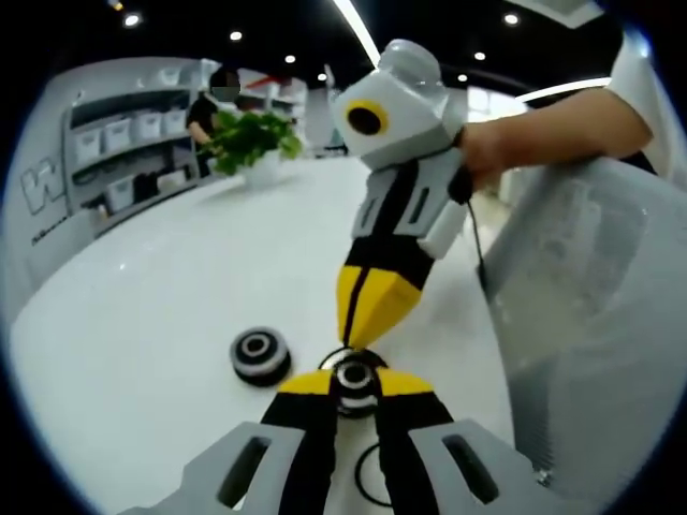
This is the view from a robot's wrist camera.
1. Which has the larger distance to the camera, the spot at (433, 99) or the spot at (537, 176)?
the spot at (537, 176)
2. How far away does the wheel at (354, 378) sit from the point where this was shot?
0.123 meters
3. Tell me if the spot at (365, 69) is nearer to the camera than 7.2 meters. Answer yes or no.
yes
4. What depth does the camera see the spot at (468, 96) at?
3.542 meters
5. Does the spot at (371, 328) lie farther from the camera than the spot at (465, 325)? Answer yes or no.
no
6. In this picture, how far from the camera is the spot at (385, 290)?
0.114 meters
